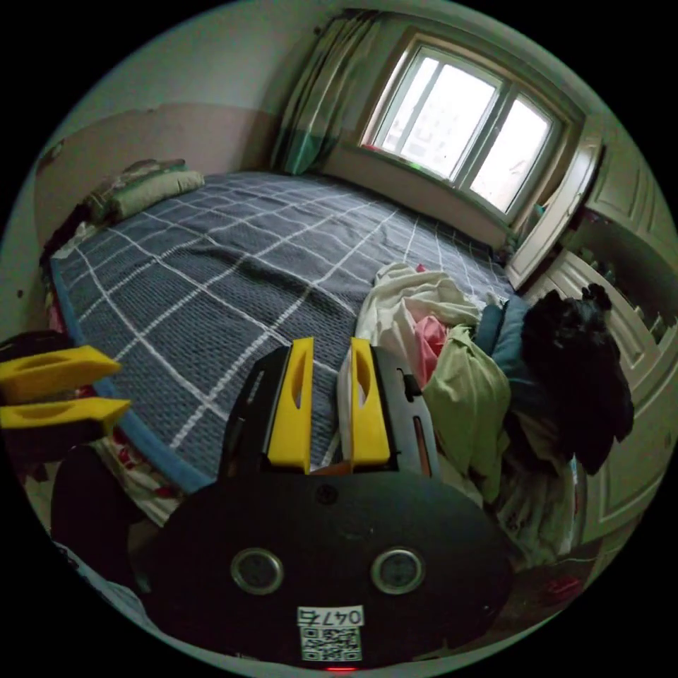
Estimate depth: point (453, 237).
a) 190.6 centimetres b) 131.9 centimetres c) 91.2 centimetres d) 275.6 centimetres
b
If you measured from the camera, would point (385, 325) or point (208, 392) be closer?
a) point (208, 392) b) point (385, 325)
a
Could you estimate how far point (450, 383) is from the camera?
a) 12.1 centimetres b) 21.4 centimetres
b
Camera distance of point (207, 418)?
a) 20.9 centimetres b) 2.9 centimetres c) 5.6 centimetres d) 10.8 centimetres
a
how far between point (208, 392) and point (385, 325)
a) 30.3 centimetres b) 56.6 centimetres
a
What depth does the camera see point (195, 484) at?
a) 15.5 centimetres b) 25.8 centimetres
a
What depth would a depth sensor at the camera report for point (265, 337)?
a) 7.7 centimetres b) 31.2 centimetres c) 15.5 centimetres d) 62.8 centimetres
b
